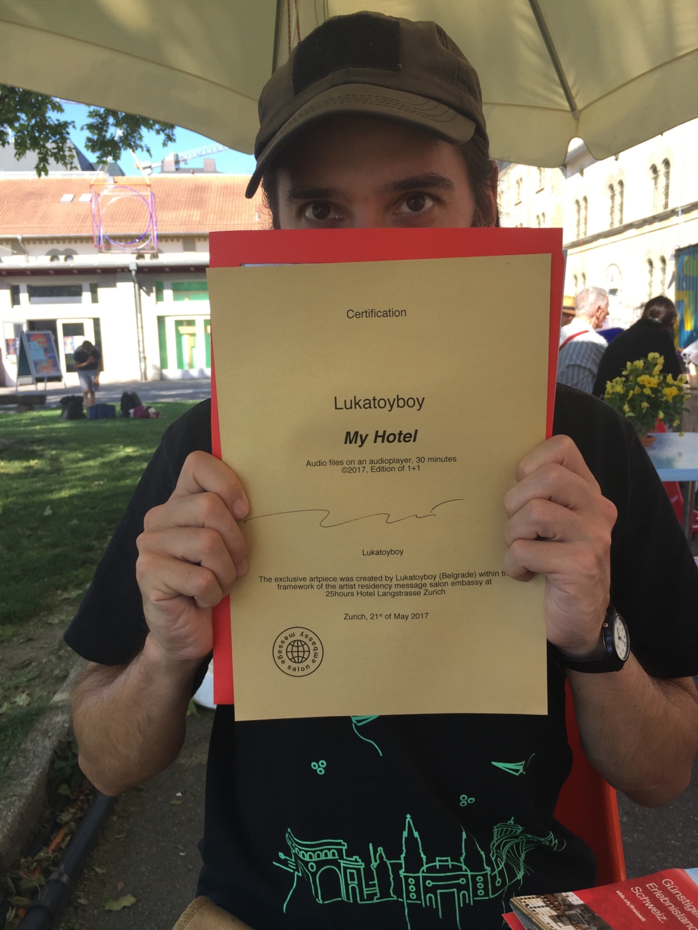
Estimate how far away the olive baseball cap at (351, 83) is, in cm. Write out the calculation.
Opposite edges: (255, 141), (480, 86)
Physical size ≈ 17.2 cm
Apparent size = √((480 − 255)² + (141 − 86)²) = 232 px
Focal length ≈ 780 px
Distance = focal length × physical size ÷ apparent size = 780 × 17.2 ÷ 232 = 57.8 cm
